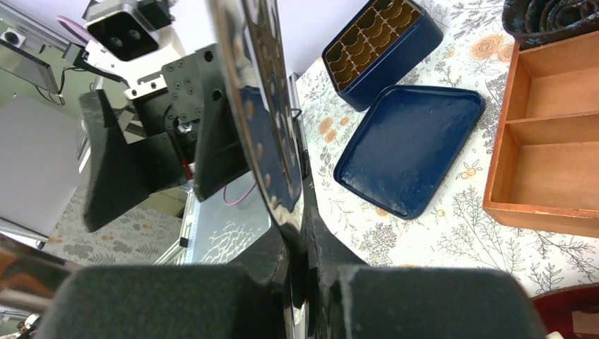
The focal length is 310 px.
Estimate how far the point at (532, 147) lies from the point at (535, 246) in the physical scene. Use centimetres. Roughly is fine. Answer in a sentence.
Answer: The distance is about 10 cm.
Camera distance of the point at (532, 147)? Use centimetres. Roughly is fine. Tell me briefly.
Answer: About 31 cm.
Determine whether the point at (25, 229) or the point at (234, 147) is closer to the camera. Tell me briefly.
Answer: Going with the point at (234, 147).
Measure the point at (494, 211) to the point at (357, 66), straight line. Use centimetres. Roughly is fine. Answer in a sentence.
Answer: That's roughly 36 cm.
